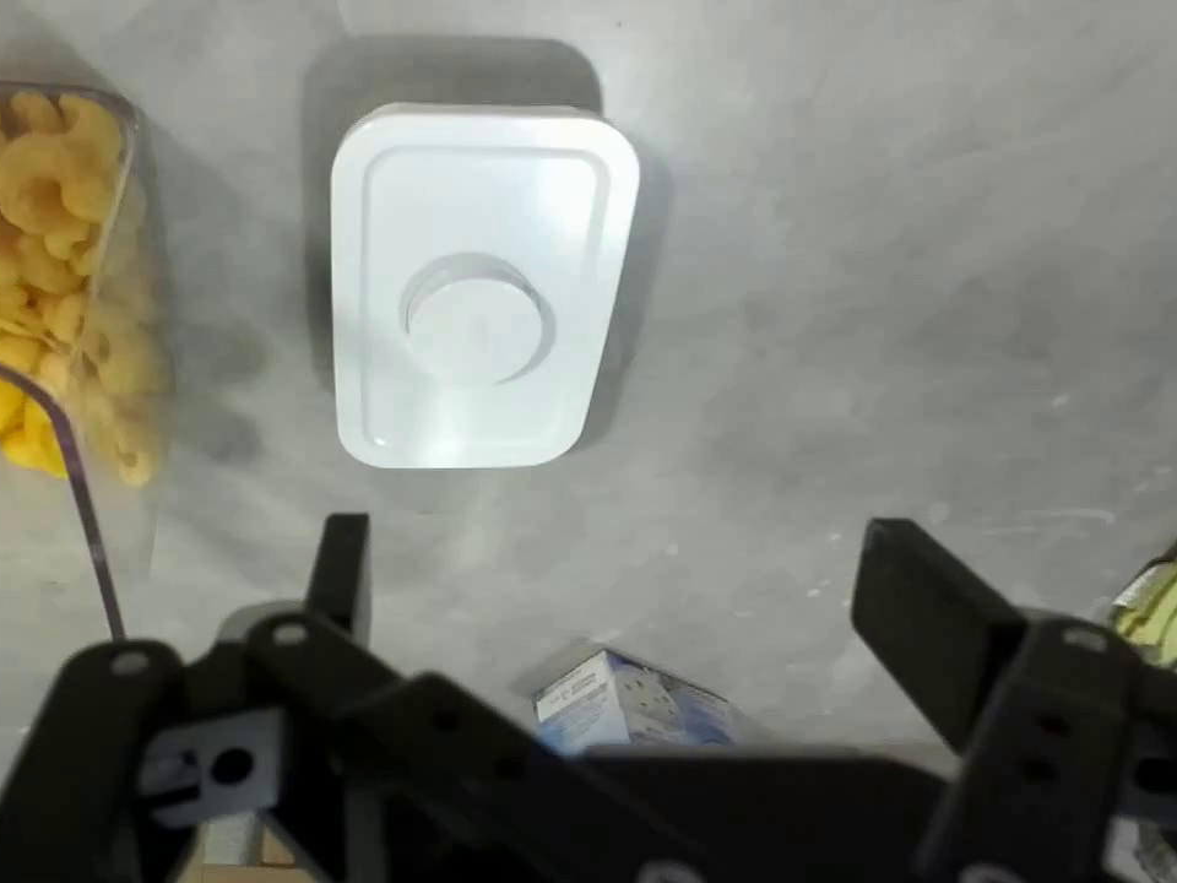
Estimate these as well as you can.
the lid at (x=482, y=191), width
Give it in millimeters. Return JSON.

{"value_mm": 104}

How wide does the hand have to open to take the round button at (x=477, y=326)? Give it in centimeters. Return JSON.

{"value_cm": 5.0}

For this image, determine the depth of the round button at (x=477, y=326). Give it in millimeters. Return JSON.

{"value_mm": 333}

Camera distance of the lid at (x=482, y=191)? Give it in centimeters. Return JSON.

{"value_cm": 30.4}

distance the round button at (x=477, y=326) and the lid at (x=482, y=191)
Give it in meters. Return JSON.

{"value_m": 0.051}

